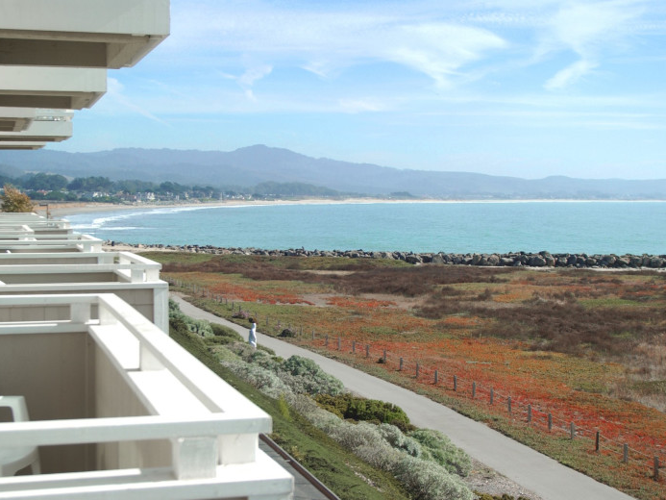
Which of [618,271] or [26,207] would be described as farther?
[618,271]

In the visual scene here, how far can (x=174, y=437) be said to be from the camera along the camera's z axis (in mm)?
2426

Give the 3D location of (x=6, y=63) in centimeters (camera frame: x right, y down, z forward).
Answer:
(-378, -215, 906)

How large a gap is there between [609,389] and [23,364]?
24517 millimetres

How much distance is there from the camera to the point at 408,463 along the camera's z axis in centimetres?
1371

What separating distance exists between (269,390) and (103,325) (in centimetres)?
1174

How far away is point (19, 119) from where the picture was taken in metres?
16.6

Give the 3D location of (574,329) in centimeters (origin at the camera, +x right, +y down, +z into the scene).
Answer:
(1192, 392, 3920)

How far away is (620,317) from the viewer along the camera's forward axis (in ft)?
142

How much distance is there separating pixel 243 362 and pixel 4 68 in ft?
33.2

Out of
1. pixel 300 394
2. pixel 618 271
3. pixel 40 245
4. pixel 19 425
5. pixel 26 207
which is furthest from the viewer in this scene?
pixel 618 271

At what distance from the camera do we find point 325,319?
4128cm

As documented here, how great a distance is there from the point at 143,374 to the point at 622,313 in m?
44.1

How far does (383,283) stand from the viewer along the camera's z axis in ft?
197

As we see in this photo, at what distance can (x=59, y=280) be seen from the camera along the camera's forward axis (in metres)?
9.73

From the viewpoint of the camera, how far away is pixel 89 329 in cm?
544

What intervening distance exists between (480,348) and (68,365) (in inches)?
1182

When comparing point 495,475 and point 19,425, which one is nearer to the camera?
point 19,425

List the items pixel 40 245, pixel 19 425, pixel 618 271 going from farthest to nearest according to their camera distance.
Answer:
pixel 618 271 > pixel 40 245 > pixel 19 425

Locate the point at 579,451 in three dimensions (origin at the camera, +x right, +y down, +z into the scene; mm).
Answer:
(5968, 4867, 19163)

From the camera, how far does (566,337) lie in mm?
36620

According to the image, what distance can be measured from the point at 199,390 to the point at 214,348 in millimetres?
19051

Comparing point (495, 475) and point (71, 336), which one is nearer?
point (71, 336)
